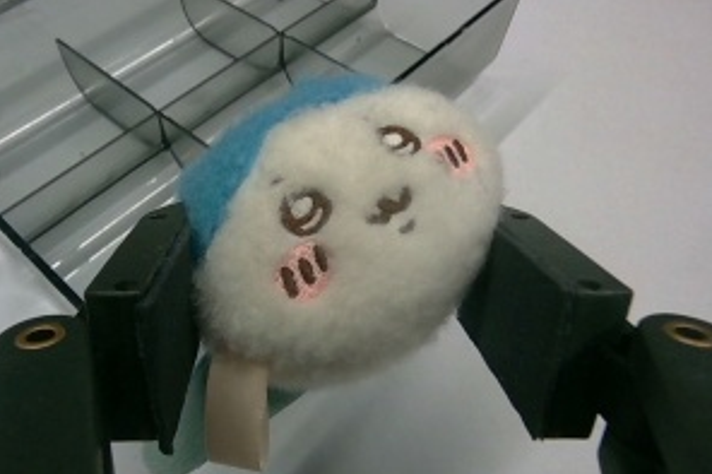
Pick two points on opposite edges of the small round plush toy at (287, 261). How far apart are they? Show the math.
Physical size ~ 4.3 cm
Edge pixels: (205, 155), (370, 369)
Size in the image = sqrt((370 - 205)**2 + (369 - 155)**2) = 270 px
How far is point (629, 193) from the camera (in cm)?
18.6
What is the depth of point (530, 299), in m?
0.077
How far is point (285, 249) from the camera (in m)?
0.076
